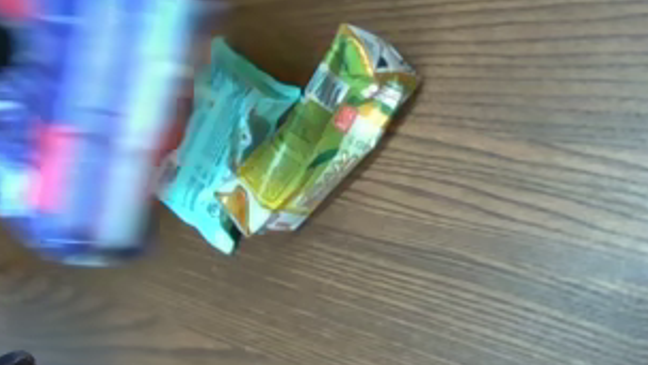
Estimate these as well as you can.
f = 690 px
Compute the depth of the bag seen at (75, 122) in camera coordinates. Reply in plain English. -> The z-distance from the camera to the bag seen at (75, 122) is 278 millimeters.
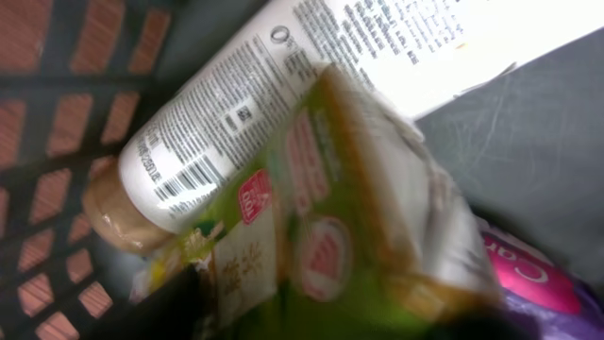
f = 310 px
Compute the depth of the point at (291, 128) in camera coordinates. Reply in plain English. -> The z-distance from the camera to the point at (291, 128) is 86 millimeters.
